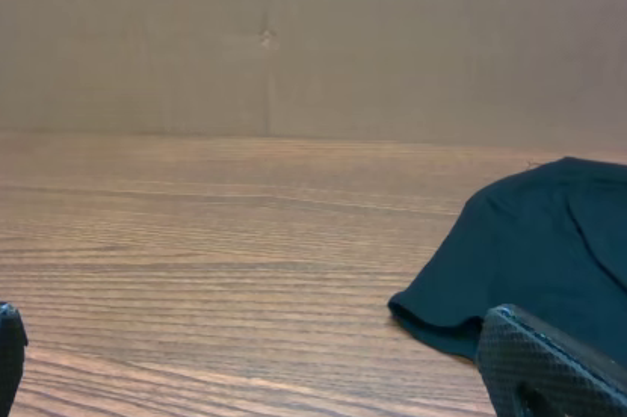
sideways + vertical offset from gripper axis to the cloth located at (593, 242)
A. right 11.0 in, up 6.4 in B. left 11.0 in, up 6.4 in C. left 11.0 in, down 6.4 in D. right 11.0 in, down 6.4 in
D
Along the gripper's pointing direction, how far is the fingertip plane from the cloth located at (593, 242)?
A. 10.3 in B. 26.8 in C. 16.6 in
A
